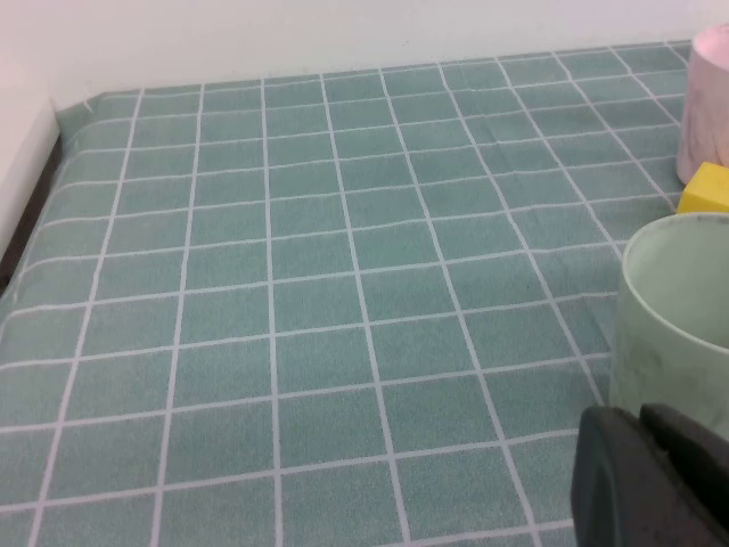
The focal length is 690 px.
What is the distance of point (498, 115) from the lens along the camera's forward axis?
0.527m

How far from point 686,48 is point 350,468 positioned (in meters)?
0.505

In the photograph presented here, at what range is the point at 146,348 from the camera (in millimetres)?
353

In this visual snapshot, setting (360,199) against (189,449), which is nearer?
(189,449)

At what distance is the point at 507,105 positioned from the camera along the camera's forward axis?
538mm

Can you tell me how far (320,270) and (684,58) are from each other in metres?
0.395

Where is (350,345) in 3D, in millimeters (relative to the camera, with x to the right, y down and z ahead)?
(-8, 33, 347)

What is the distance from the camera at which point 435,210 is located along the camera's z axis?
0.435 metres

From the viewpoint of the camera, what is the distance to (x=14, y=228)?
0.481m

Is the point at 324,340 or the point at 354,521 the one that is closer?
the point at 354,521

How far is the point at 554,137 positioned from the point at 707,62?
0.131 m

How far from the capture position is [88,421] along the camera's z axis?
0.318 metres

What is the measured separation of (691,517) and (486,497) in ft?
0.686

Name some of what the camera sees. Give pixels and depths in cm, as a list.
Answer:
- pink cup (707, 103): 39.0 cm
- green cup (678, 309): 29.5 cm

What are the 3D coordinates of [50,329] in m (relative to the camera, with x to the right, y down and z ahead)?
(-0.166, 0.026, 0.366)

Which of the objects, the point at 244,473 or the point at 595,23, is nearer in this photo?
the point at 244,473

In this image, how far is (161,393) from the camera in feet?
1.080

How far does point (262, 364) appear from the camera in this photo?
340 millimetres
